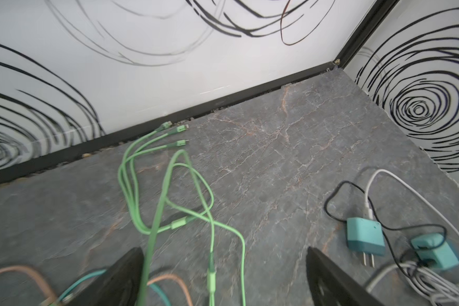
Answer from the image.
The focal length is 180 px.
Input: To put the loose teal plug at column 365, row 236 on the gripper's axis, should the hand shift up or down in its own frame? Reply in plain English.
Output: In gripper coordinates, pointing straight at the loose teal plug at column 365, row 236 requires the gripper to move down.
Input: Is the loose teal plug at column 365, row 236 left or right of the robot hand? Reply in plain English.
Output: From the hand's current position, the loose teal plug at column 365, row 236 is to the right.
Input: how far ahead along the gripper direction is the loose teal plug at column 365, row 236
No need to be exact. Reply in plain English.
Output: Projected onto the approach axis, the distance from the fingertips to the loose teal plug at column 365, row 236 comes to 5 inches.
